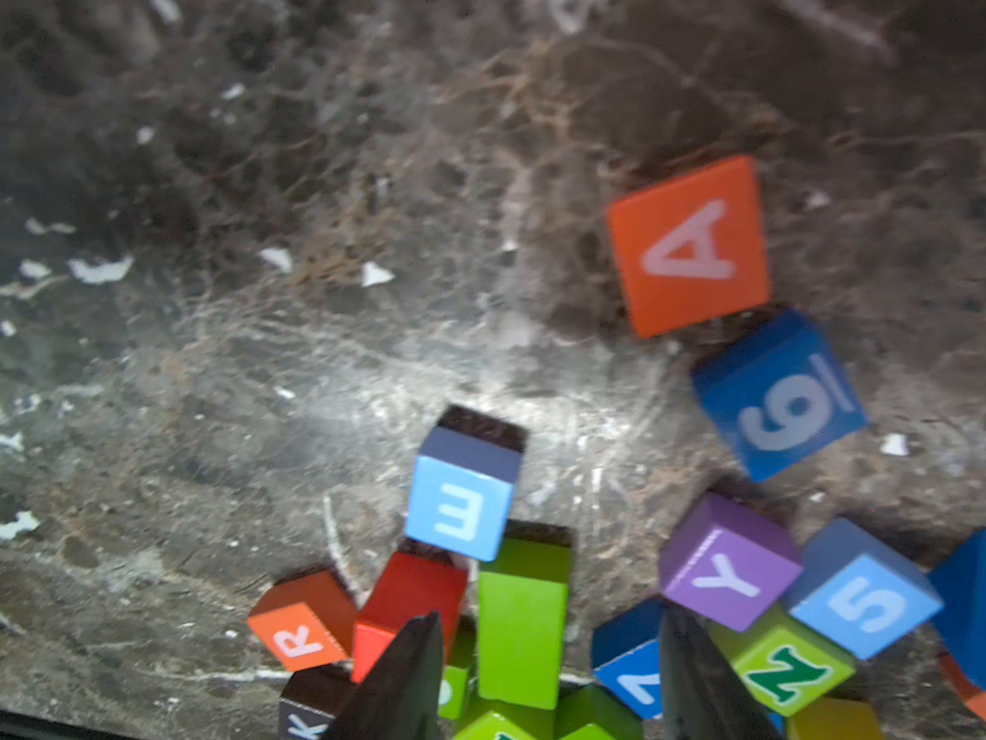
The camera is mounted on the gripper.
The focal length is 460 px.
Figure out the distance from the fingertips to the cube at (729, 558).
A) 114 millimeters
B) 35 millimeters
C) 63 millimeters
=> C)
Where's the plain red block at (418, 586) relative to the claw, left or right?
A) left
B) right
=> A)
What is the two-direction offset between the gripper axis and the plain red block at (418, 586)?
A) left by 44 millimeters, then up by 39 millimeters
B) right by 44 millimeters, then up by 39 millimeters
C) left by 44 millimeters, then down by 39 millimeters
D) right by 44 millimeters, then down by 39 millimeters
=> C)
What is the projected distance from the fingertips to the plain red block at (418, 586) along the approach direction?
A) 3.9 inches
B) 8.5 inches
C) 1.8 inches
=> C)
